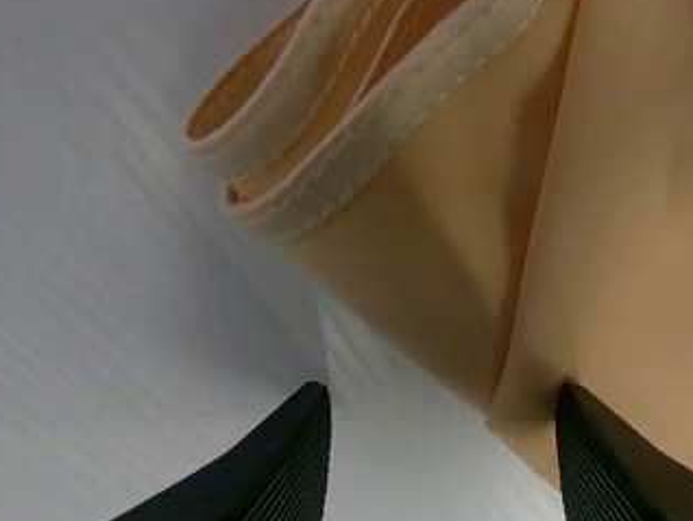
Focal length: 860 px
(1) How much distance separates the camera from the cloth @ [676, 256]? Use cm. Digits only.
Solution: 12.3
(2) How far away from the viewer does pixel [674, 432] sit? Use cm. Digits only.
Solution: 13.9
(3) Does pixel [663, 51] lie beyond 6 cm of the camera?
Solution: Yes.
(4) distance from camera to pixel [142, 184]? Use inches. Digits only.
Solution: 5.3
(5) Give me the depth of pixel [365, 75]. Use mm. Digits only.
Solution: 108
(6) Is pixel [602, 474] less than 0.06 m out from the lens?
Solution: No.
